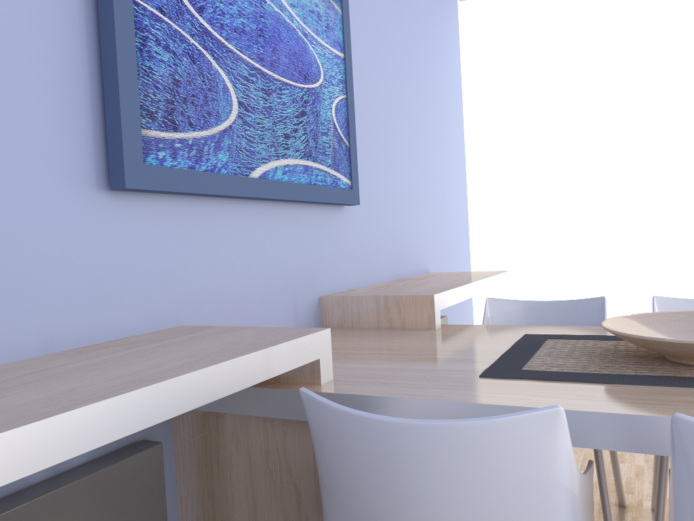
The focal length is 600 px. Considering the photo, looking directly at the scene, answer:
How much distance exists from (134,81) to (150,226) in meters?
0.36

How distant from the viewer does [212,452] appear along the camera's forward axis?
5.03ft

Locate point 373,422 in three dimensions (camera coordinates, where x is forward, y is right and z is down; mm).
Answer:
(925, 40, 250)

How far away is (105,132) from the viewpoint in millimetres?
1428

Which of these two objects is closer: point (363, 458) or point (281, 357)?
point (363, 458)

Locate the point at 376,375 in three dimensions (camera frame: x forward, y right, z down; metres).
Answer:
(1.44, 0.07, 0.28)

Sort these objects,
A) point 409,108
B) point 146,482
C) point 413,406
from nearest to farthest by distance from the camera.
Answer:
point 413,406, point 146,482, point 409,108

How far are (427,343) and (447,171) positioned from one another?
221 centimetres

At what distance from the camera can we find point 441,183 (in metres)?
3.73

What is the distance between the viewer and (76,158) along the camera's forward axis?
4.44ft

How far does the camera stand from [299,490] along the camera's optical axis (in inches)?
55.8

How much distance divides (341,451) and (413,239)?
2.34 m

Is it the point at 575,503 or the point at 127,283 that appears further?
the point at 127,283

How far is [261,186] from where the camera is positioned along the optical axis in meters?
1.87

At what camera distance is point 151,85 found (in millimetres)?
1473

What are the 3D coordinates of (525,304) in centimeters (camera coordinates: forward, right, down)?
(236, 70, 17)

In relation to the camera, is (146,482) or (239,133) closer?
(146,482)

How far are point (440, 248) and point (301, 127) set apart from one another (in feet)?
5.77

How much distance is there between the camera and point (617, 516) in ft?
7.12

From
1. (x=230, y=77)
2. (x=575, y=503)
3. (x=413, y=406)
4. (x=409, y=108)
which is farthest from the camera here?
(x=409, y=108)

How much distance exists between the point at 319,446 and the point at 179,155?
87cm

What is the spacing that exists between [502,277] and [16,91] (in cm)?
240

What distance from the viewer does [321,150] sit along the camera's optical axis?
223 centimetres
